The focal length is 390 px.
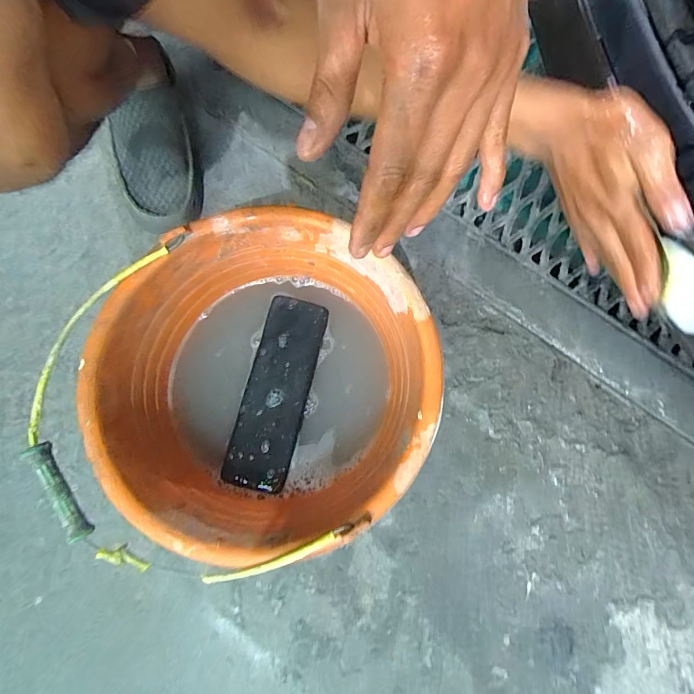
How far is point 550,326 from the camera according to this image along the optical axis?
0.506 m

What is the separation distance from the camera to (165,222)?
19.54 inches

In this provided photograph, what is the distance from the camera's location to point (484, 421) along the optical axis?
482mm

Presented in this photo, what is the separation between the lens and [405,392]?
0.346 meters

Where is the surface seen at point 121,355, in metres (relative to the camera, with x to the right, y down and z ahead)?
(-0.188, 0.007, 0.322)

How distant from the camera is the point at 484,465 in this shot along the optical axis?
47.3 cm

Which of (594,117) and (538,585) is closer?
(594,117)

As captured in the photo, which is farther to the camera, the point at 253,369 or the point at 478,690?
the point at 478,690

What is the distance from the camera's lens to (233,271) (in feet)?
1.238

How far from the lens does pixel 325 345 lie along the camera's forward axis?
0.396 metres

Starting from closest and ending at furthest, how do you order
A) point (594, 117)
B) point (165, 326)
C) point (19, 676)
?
point (594, 117) < point (165, 326) < point (19, 676)

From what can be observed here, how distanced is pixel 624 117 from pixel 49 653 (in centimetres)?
73.1

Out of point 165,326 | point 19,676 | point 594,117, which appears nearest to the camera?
point 594,117

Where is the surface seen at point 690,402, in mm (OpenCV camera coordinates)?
(436, 70, 491)

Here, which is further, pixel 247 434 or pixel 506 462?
pixel 506 462

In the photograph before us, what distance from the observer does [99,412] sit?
0.963 ft

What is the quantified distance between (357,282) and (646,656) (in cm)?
53.0

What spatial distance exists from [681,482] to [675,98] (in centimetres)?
43.4

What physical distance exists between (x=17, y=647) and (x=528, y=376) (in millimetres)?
661

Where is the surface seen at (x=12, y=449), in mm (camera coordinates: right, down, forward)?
(-399, 123, 462)

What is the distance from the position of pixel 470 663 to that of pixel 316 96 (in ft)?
1.814

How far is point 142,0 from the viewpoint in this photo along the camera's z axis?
205mm

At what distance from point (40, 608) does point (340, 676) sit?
0.341 m
